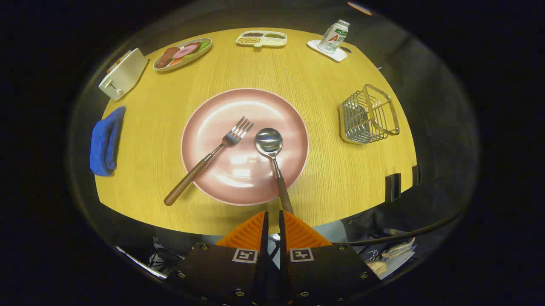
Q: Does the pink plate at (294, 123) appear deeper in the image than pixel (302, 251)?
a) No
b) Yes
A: b
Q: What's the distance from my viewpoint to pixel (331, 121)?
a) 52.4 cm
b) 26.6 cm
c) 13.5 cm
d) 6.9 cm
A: b
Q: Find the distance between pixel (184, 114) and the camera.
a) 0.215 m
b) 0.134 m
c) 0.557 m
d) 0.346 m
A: a
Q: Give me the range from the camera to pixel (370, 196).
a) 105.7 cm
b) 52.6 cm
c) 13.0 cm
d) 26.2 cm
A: d
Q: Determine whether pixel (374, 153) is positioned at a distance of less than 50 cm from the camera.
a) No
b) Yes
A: b
